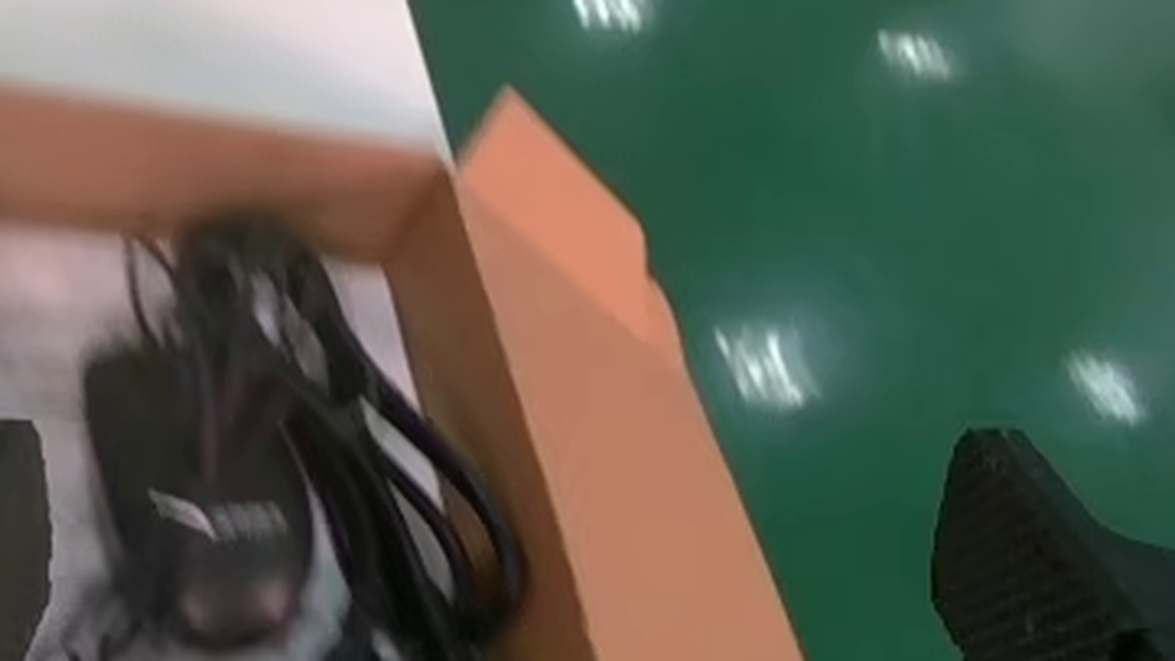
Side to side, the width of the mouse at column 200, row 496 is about 6 centimetres.
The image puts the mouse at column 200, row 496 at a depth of 41 centimetres.
